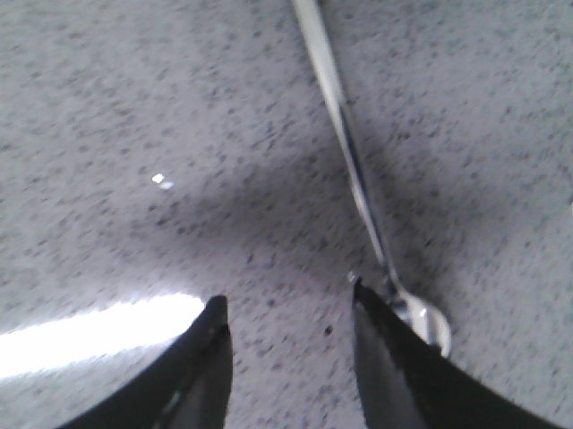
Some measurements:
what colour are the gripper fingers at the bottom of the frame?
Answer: The gripper fingers are black.
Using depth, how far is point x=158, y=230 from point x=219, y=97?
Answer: 0.060 meters
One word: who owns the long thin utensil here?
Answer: Unknown
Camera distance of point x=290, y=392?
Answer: 0.188 meters
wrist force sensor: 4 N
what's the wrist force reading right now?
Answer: The wrist force sensor reads 4 N.
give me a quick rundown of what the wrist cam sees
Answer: A long, thin metal utensil that looks like a spoon lies on a grey speckled surface, running from the top of the frame towards the lower right. Two dark gripper fingertips poke in from the bottom edge, and there's a bright glare streak at the lower left.
